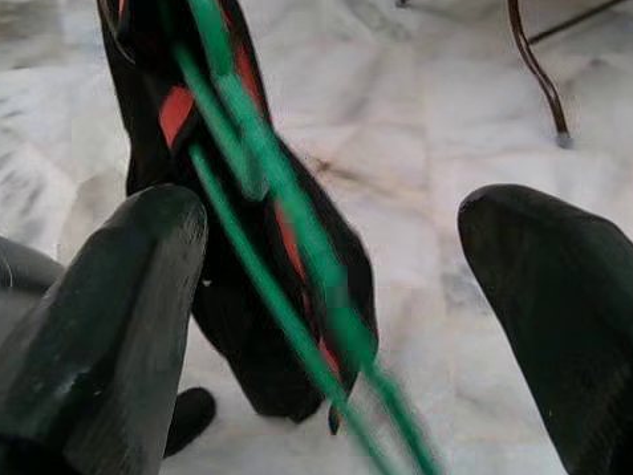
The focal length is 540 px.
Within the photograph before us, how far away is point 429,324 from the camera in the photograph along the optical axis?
2.956ft

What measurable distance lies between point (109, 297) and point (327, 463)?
805mm

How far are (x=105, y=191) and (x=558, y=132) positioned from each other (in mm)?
950

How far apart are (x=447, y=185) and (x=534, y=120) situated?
0.886 feet

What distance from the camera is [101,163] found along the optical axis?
3.765 feet

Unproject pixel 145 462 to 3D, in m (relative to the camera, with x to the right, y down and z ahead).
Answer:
(-0.023, 0.031, 0.075)

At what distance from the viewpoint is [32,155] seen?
116.1cm

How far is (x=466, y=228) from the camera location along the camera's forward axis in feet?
0.34

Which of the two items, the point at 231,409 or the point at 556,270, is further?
the point at 231,409

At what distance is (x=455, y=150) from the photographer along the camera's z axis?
1.10m

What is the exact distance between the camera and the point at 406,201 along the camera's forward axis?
104.1cm

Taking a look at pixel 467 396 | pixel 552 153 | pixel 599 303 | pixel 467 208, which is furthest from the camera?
pixel 552 153

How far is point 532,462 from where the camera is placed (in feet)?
2.53

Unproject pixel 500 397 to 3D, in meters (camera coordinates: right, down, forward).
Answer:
(0.283, 0.245, 0.826)

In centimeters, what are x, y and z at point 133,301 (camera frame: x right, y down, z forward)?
(-2.2, 0.8, 6.5)

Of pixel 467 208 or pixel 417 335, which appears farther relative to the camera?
pixel 417 335

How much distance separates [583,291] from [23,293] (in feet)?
1.35

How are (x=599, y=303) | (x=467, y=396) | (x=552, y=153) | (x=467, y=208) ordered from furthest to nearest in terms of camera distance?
(x=552, y=153)
(x=467, y=396)
(x=467, y=208)
(x=599, y=303)

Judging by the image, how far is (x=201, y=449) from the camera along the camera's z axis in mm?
832

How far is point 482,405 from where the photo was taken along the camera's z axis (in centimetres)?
82.2

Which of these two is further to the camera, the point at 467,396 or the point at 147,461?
the point at 467,396

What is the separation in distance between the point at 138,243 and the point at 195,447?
0.84 meters

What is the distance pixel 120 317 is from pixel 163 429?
0.02 m
